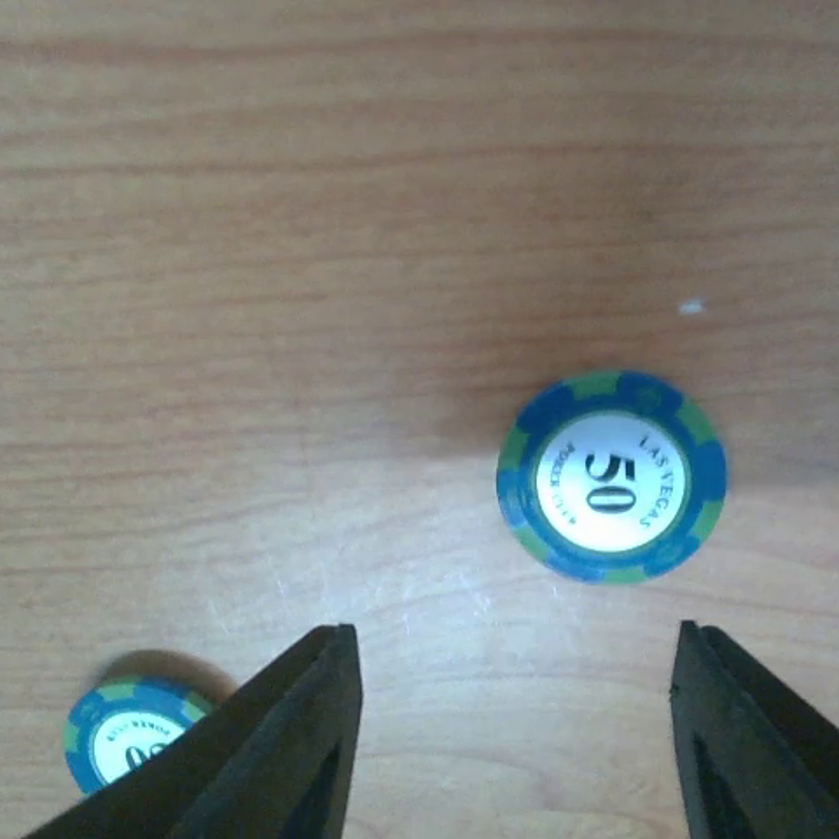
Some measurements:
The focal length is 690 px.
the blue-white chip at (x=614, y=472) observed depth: 12 centimetres.
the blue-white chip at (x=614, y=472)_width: 4 centimetres.
